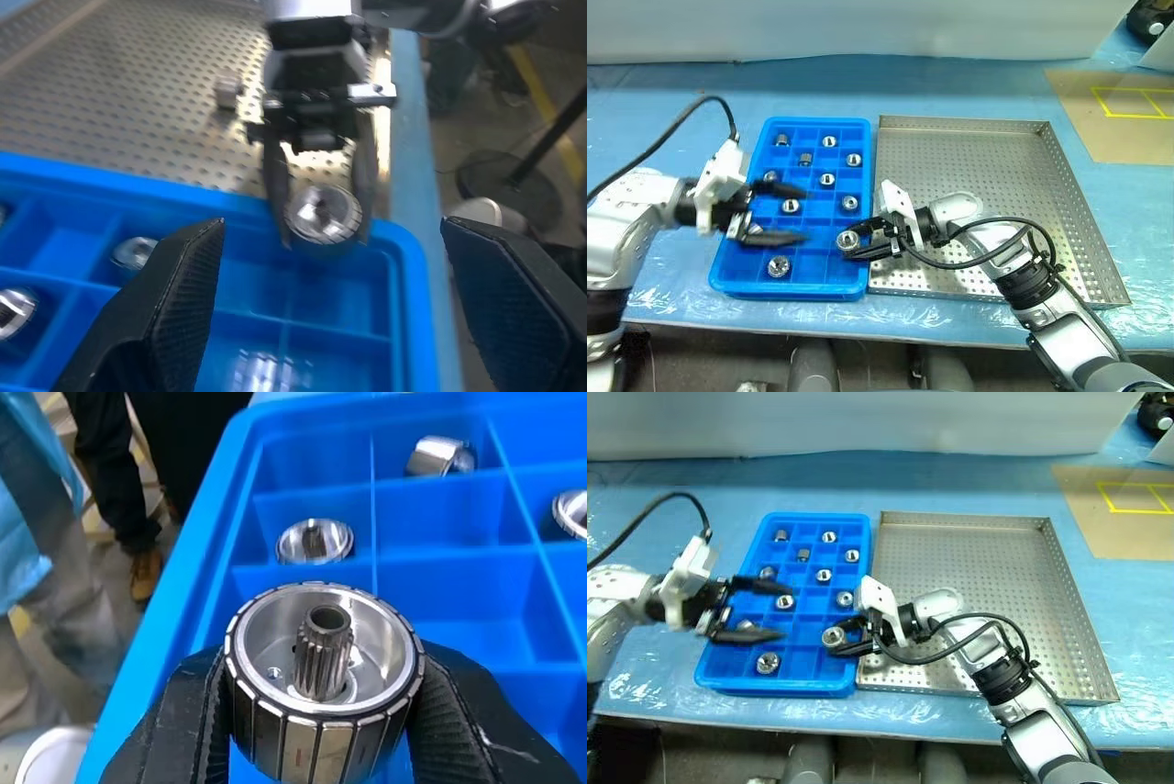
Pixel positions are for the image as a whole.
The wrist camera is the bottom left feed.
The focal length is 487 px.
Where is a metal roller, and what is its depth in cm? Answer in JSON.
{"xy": [323, 679], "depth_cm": 7.9}
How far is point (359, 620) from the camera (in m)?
0.090
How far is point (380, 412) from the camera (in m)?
0.223
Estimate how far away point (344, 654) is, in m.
0.078
